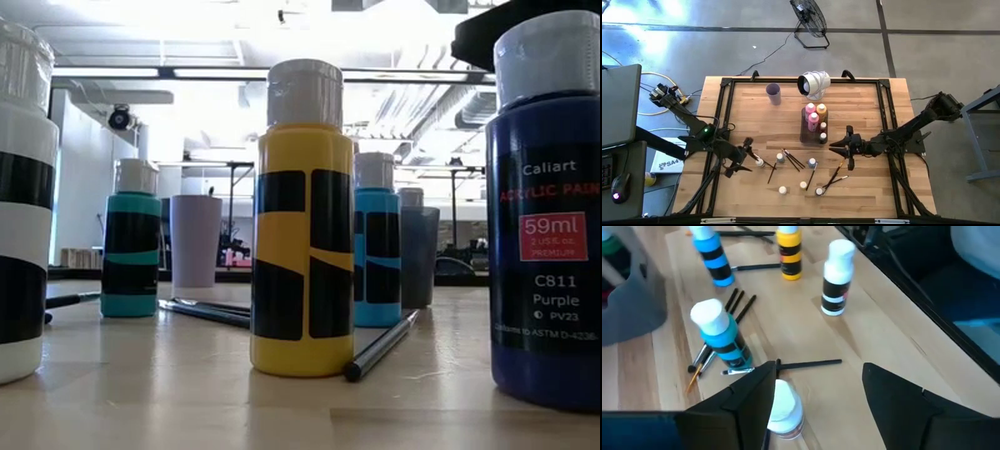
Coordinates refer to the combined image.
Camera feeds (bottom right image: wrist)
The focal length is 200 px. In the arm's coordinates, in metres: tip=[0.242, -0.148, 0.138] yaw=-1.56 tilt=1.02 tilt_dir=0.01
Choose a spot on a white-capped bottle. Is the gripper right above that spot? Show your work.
White-capped bottle: pixel (783, 413)
Spot straight below the gripper: (814, 432)
Error right in the picture ≈ -0.022 m
Error up in the picture ≈ -0.012 m (as if seen from straight overhead; perspective puts the point's pixel above the landing spot)
Picture right, in the arm's axes = (cos(yaw), sin(yaw)) = (cos(-1.56), sin(-1.56)) = (0.011, -1.000)
Picture up, in the arm's axes = (-sin(yaw), cos(yaw)) = (1.000, 0.011)
Move = error right × picture right + error up × picture up = -0.022 × (0.011, -1.000) + (-0.012) × (1.000, 0.011) = (-0.012, 0.022) m
Target = tip + move = (0.242, -0.148) + (-0.012, 0.022) = (0.230, -0.126) m
Distance to move = √((-0.012)² + 0.022²) = 0.025 m
Lined up (within 0.02 m)? 0.025 ≥ 0.02, so no
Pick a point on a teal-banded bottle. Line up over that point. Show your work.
Teal-banded bottle: pixel (721, 331)
Spot straight below the gripper: (814, 432)
Error right in the picture ≈ -0.083 m
Error up in the picture ≈ 0.065 m
Picture right, in the arm's axes = (cos(yaw), sin(yaw)) = (cos(-1.56), sin(-1.56)) = (0.011, -1.000)
Picture up, in the arm's axes = (-sin(yaw), cos(yaw)) = (1.000, 0.011)
Move = error right × picture right + error up × picture up = -0.083 × (0.011, -1.000) + 0.065 × (1.000, 0.011) = (0.064, 0.084) m
Target = tip + move = (0.242, -0.148) + (0.064, 0.084) = (0.306, -0.064) m
Distance to move = √(0.064² + 0.084²) = 0.106 m
Lined up already (within 0.02 m)? 0.106 ≥ 0.02, so no
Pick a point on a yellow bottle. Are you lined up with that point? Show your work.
Yellow bottle: pixel (789, 252)
Spot straight below the gripper: (814, 432)
Error right in the picture ≈ -0.028 m
Error up in the picture ≈ 0.214 m
Picture right, in the arm's axes = (cos(yaw), sin(yaw)) = (cos(-1.56), sin(-1.56)) = (0.011, -1.000)
Picture up, in the arm's axes = (-sin(yaw), cos(yaw)) = (1.000, 0.011)
Move = error right × picture right + error up × picture up = -0.028 × (0.011, -1.000) + 0.214 × (1.000, 0.011) = (0.214, 0.030) m
Target = tip + move = (0.242, -0.148) + (0.214, 0.030) = (0.456, -0.118) m
Distance to move = √(0.214² + 0.030²) = 0.216 m
Lined up (within 0.02 m)? 0.216 ≥ 0.02, so no
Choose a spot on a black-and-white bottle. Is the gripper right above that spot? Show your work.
Black-and-white bottle: pixel (836, 278)
Spot straight below the gripper: (814, 432)
Error right in the picture ≈ 0.029 m
Error up in the picture ≈ 0.141 m
Picture right, in the arm's axes = (cos(yaw), sin(yaw)) = (cos(-1.56), sin(-1.56)) = (0.011, -1.000)
Picture up, in the arm's axes = (-sin(yaw), cos(yaw)) = (1.000, 0.011)
Move = error right × picture right + error up × picture up = 0.029 × (0.011, -1.000) + 0.141 × (1.000, 0.011) = (0.141, -0.027) m
Target = tip + move = (0.242, -0.148) + (0.141, -0.027) = (0.383, -0.175) m
Distance to move = √(0.141² + (-0.027)²) = 0.144 m
Lined up (within 0.02 m)? 0.144 ≥ 0.02, so no
